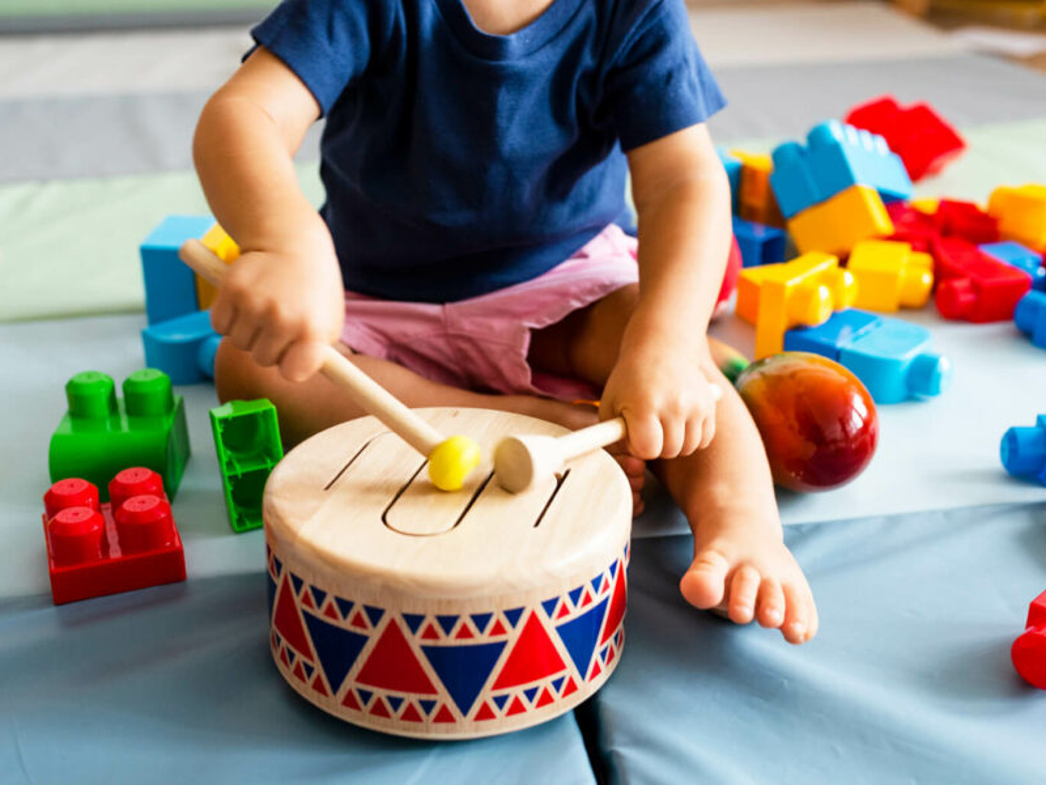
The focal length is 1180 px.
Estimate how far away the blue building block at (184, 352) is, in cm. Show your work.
Opposite edges: (141, 338), (219, 338)
Actual size ≈ 6.3 cm
Size in the image = 219 − 141 = 78 px
Depth = focal length × actual size / size in the image = 1180 × 6.3 / 78 = 95.3 cm
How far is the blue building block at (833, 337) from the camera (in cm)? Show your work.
Opposite edges: (785, 351), (879, 316)
Actual size ≈ 8.5 cm
Size in the image = √((879 − 785)² + (351 − 316)²) = 100 px
Depth = focal length × actual size / size in the image = 1180 × 8.5 / 100 = 100.3 cm
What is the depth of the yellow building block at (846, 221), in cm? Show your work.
Opposite edges: (795, 246), (884, 203)
Actual size ≈ 9.9 cm
Size in the image = √((884 − 795)² + (246 − 203)²) = 99 px
Depth = focal length × actual size / size in the image = 1180 × 9.9 / 99 = 118.0 cm
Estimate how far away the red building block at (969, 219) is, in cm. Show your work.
Opposite edges: (933, 215), (998, 233)
Actual size ≈ 7.4 cm
Size in the image = √((998 − 933)² + (233 − 215)²) = 67 px
Depth = focal length × actual size / size in the image = 1180 × 7.4 / 67 = 130.3 cm
